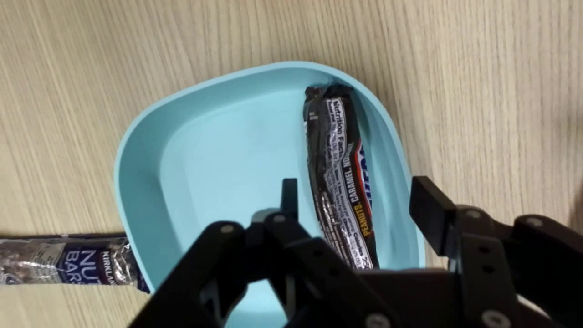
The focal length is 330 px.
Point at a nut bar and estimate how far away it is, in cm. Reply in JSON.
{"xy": [69, 261], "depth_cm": 25.8}
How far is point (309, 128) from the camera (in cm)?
19.5
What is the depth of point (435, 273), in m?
0.098
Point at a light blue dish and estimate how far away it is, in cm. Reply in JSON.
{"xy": [227, 150], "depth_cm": 23.9}
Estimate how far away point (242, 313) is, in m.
0.261
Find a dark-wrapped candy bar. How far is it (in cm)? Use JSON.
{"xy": [336, 168], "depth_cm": 18.7}
